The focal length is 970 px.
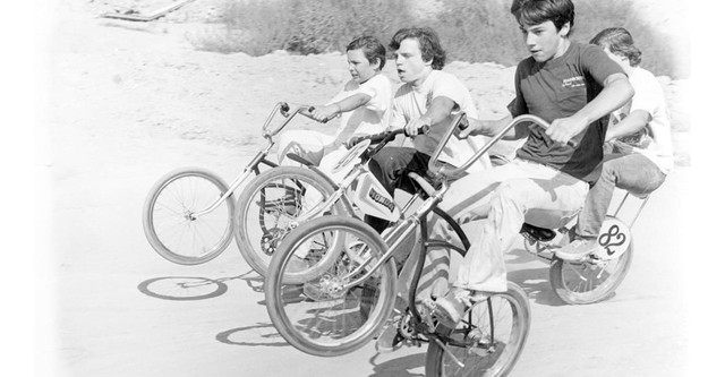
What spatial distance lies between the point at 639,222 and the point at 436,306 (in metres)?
4.48

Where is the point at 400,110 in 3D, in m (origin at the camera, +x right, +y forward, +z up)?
(0.25, 6.36, 0.51)

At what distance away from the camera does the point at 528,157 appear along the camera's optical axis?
5.19m

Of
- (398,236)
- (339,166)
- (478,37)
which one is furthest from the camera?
(478,37)

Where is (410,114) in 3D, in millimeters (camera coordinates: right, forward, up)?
(314, 6297, 480)

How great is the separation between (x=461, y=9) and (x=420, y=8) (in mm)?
693

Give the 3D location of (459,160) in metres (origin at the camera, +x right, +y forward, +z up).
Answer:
(0.60, 5.96, 0.17)

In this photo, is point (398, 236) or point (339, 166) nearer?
point (398, 236)

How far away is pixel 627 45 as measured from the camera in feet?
22.4

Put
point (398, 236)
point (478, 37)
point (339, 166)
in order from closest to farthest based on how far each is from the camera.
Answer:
point (398, 236)
point (339, 166)
point (478, 37)

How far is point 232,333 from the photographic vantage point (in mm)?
5738

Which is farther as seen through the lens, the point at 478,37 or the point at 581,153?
the point at 478,37

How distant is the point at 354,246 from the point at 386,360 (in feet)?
2.91

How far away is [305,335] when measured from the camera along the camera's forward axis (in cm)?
452

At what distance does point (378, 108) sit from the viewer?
6.66 meters

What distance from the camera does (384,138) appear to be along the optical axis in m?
5.35

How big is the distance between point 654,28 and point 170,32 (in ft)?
24.8

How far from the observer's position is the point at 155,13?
1589cm

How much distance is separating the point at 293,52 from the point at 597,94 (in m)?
10.4

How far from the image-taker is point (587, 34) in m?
15.1

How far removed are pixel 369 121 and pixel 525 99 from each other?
1.71 metres

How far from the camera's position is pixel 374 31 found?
1550cm

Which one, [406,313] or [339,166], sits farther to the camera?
[339,166]
